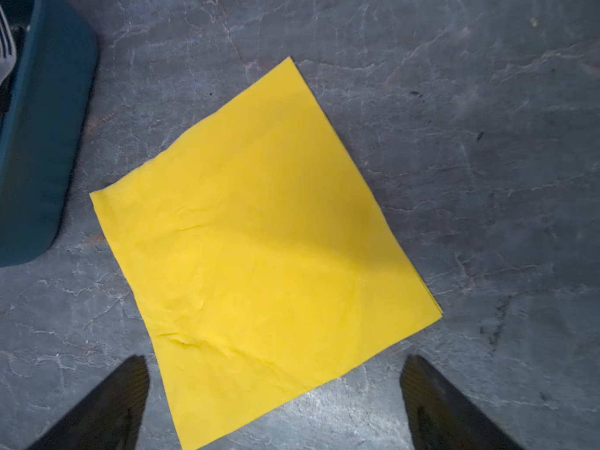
Measured across, the yellow paper napkin at pixel column 259, row 247 comes to 196 millimetres.
Of the teal tub at pixel column 41, row 134 and the table at pixel column 485, row 134, the lower depth value goes to the table.
